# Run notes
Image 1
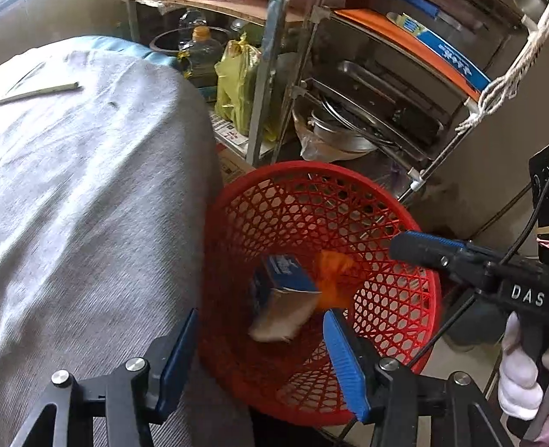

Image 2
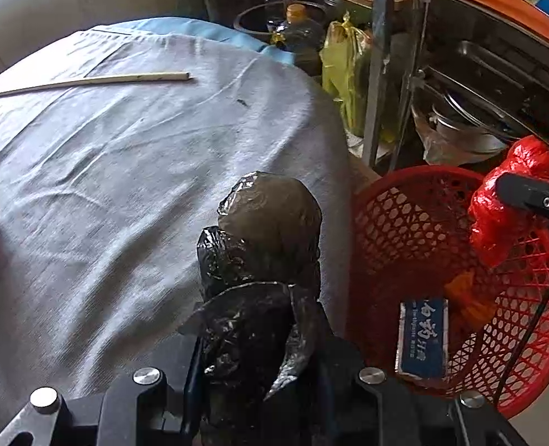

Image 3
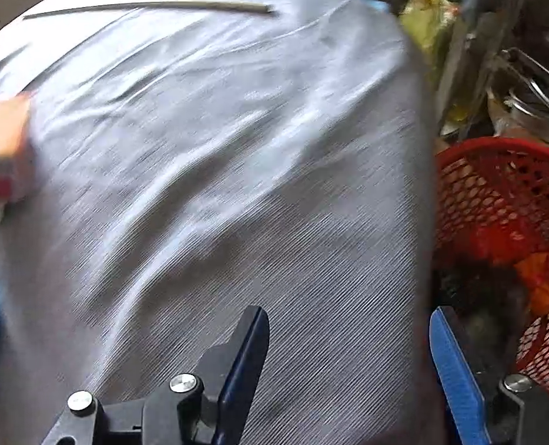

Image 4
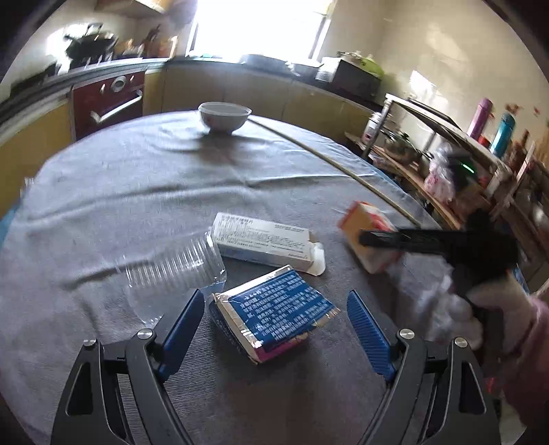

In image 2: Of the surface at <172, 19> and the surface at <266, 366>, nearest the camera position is the surface at <266, 366>.
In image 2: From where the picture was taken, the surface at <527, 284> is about 27.1 cm away.
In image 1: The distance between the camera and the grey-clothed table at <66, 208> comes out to 13.8 cm.
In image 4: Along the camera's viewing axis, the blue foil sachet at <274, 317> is 12.4 cm out.
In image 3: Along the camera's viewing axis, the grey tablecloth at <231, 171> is 22.1 cm out.
